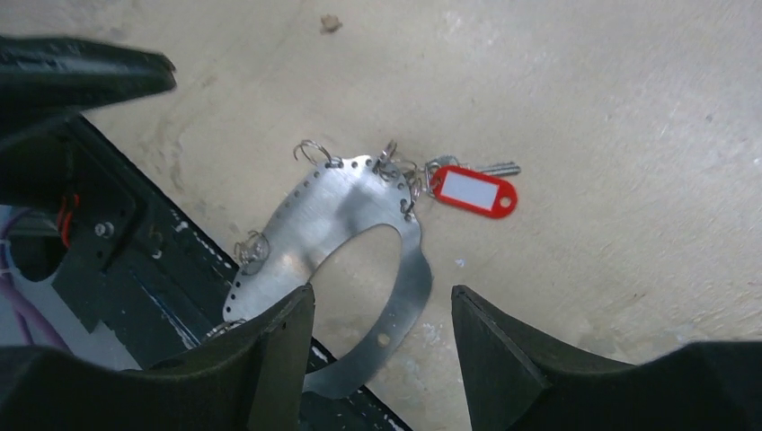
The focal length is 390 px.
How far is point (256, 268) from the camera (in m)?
0.269
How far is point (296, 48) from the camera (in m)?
0.271
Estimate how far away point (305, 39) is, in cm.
26.9
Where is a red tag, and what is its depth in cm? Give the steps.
Pixel: (466, 189)
Endpoints: (431, 177), (516, 204)
Span in pixels = sqrt((516 - 431)^2 + (204 - 177)^2) = 89 px
Actual span: about 5.0 cm
Distance = focal length * actual span / span in pixels = 390 * 5.0 / 89 = 21.9 cm
